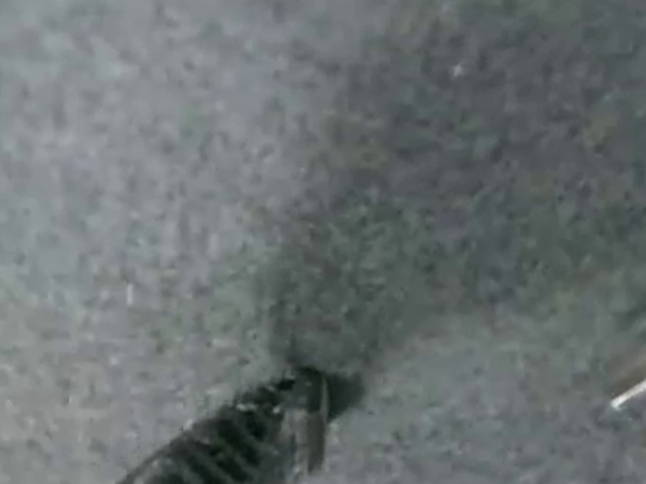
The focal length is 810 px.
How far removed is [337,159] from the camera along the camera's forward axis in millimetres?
100

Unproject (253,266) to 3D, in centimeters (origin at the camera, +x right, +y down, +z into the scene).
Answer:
(-0.9, 0.3, 11.0)

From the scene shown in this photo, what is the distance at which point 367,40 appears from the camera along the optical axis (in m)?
0.091

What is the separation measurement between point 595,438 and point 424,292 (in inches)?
1.48

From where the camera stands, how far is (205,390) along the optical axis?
123 mm

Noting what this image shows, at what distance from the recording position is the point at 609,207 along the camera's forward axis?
3.90 inches

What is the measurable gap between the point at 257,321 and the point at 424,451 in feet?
0.114

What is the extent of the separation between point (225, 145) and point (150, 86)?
1.1 centimetres

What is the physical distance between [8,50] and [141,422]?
60 millimetres

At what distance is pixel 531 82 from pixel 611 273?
29 mm

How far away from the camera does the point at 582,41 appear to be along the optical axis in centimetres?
8.9

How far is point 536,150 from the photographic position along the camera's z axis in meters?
0.096

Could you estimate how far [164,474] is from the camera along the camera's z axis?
0.098 meters

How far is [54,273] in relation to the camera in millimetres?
114

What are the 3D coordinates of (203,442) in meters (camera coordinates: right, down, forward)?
(-0.015, 0.026, 0.104)

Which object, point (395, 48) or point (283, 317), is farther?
point (283, 317)

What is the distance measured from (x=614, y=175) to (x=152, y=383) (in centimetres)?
7.3

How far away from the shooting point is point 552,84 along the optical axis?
9.2cm

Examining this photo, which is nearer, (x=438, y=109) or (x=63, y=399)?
(x=438, y=109)

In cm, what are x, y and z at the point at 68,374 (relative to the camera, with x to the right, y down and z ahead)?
(-3.8, 2.0, 12.4)

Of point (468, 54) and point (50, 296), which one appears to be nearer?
point (468, 54)
